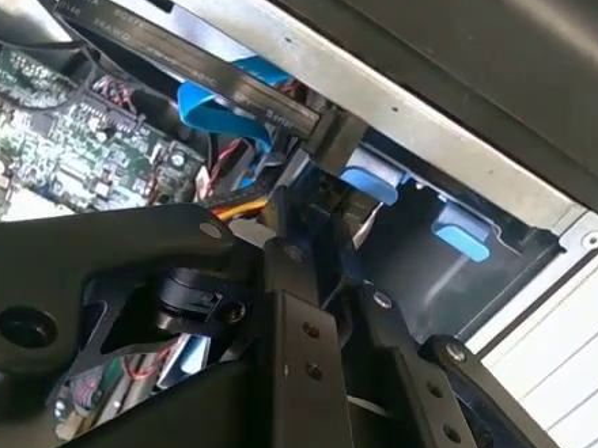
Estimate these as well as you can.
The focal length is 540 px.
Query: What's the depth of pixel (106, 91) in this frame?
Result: 27.3cm
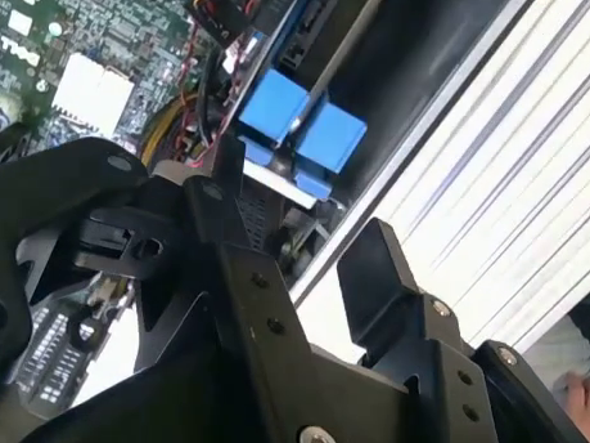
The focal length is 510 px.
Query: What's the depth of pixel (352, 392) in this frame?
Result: 8.6cm
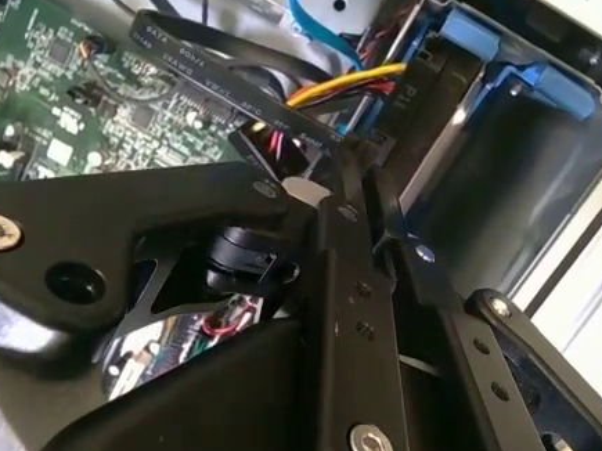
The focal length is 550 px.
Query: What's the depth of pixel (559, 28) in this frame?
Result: 14.3cm
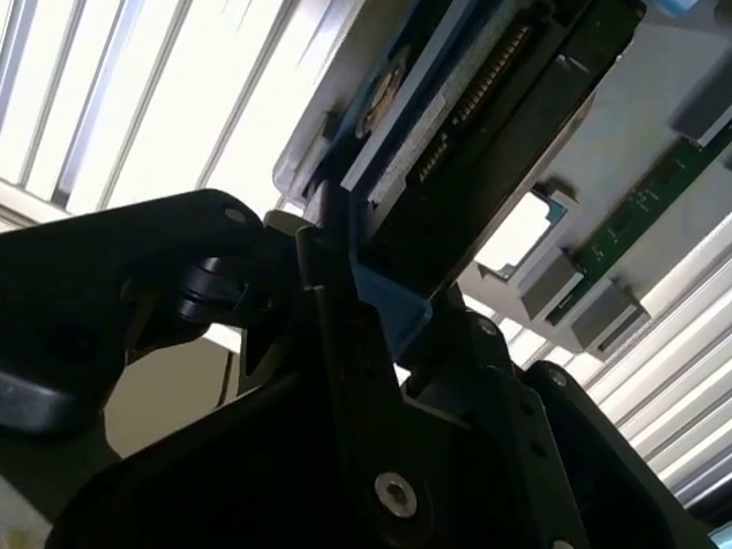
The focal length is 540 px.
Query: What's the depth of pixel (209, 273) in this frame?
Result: 10.0cm
